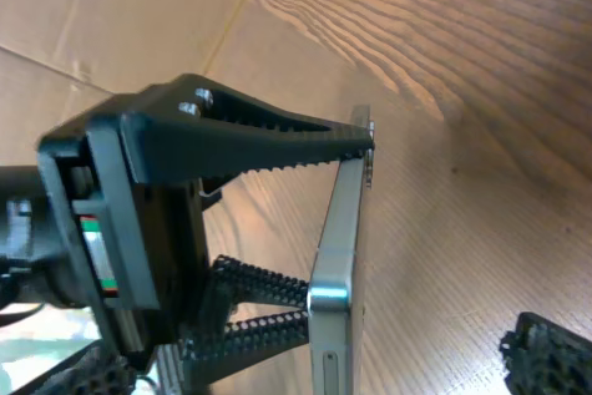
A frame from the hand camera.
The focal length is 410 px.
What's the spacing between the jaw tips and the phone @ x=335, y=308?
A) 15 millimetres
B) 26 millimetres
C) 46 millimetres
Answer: B) 26 millimetres
